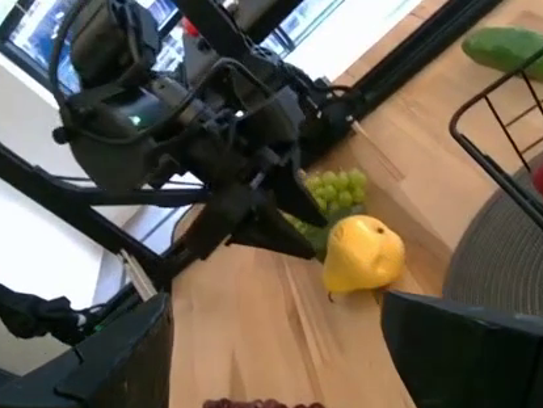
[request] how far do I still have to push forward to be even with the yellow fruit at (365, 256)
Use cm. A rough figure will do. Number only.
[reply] 29
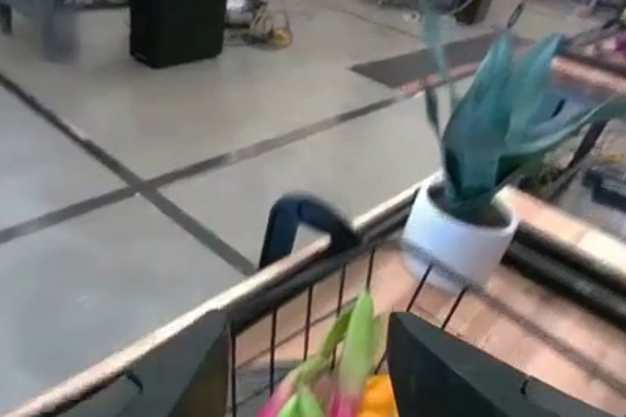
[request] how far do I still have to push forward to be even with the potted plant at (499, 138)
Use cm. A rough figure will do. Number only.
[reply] 33
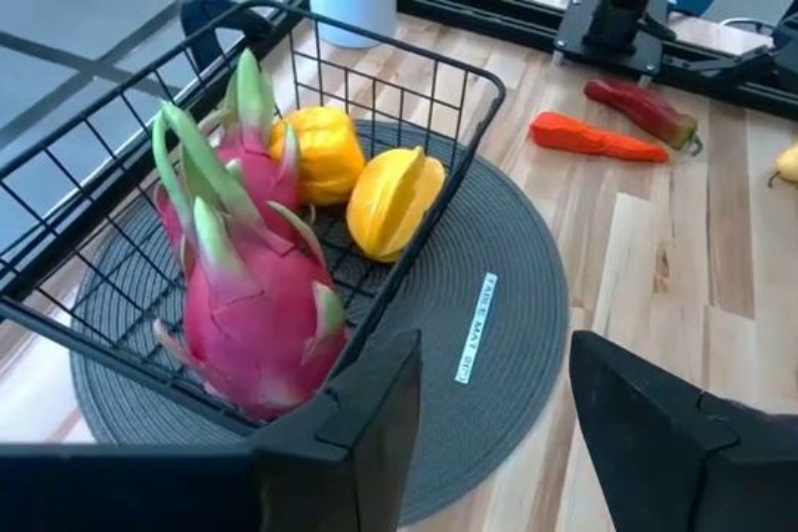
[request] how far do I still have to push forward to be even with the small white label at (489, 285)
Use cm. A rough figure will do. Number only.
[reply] 26
